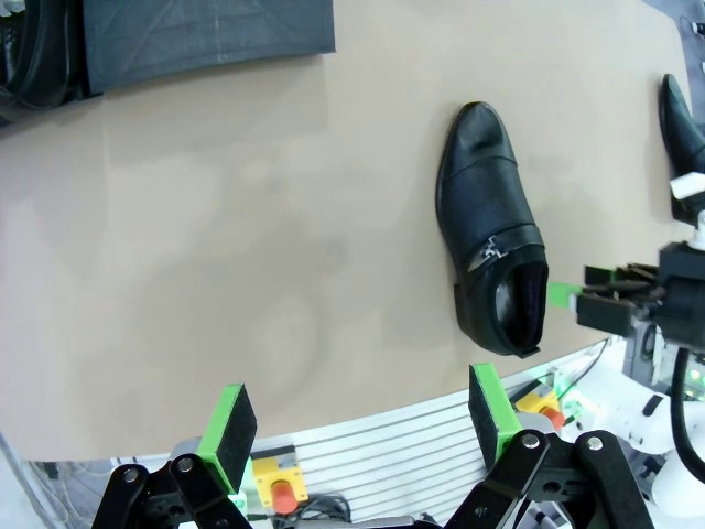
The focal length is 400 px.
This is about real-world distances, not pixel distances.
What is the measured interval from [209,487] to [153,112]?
35.4cm

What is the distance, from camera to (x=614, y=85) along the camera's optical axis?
474mm

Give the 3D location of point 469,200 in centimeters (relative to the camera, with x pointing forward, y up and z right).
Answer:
(39.3, 7.2, 11.7)

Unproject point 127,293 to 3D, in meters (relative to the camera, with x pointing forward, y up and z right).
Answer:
(0.355, -0.023, -0.228)

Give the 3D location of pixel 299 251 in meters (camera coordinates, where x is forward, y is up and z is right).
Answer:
(0.397, 0.019, -0.056)

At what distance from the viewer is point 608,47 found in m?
0.460

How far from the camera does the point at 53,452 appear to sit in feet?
1.161

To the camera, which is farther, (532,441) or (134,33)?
(134,33)

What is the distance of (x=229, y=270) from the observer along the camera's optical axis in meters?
0.381

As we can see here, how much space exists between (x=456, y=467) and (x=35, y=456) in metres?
0.715

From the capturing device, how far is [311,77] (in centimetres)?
36.3

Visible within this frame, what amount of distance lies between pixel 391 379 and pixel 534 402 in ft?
1.209

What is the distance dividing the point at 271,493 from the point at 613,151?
0.718 m

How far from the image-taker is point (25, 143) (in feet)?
0.953

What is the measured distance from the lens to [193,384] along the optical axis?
1.286ft

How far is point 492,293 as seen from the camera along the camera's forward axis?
38.3 centimetres

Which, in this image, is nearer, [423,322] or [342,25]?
[342,25]

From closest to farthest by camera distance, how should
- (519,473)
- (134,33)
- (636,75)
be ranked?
(519,473) → (134,33) → (636,75)

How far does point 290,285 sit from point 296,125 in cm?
16.1

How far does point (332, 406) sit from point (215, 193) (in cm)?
26.6

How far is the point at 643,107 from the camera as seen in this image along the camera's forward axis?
1.644 feet

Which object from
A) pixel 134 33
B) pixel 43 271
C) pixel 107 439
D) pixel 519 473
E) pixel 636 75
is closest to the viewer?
pixel 519 473
